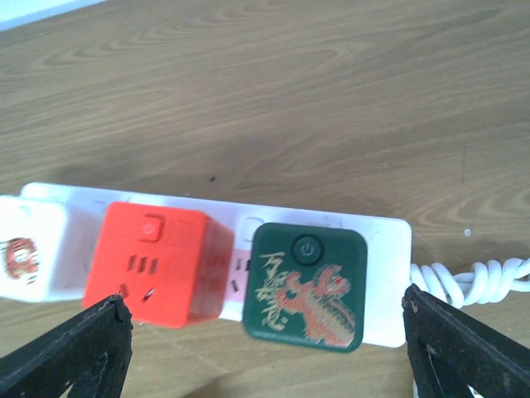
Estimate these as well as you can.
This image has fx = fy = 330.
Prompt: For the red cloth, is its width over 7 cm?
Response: not in this picture

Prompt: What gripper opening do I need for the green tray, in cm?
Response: can't see any green tray

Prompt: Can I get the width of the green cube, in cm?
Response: about 5.4 cm

